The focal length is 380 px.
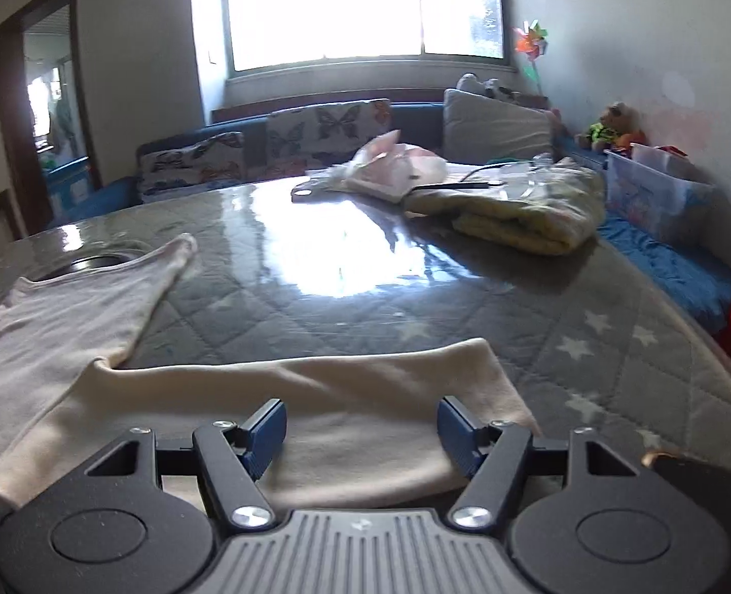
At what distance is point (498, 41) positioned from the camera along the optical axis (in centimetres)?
230.0

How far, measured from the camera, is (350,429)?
0.159m

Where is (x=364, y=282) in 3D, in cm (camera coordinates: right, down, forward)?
(-0.1, -1.1, 28.2)

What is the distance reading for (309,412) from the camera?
0.168 meters

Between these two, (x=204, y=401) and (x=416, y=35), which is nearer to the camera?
(x=204, y=401)

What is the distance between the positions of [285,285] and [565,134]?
86.71 inches

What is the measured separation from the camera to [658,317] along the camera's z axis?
8.59 inches

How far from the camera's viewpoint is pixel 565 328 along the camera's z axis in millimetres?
218

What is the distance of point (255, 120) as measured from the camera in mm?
1736

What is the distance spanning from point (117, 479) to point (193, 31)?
2.302 meters

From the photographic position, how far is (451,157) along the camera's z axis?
176.2 cm

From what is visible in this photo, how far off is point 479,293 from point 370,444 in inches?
5.87

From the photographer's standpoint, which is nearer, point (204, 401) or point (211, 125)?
point (204, 401)

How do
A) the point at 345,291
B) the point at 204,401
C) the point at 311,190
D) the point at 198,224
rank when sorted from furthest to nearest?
the point at 311,190 > the point at 198,224 > the point at 345,291 > the point at 204,401

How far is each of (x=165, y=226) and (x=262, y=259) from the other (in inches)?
8.78

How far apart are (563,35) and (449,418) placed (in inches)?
97.36

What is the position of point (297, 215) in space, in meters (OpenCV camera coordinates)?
(-0.079, -0.096, 0.430)

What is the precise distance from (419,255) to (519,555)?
0.283 meters

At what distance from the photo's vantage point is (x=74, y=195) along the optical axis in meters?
2.711

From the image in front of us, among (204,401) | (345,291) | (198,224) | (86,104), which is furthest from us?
(86,104)

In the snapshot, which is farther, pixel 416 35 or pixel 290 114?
pixel 416 35

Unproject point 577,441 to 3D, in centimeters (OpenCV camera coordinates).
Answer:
(5.1, 3.4, 7.5)

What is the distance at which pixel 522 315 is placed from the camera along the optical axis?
235 mm
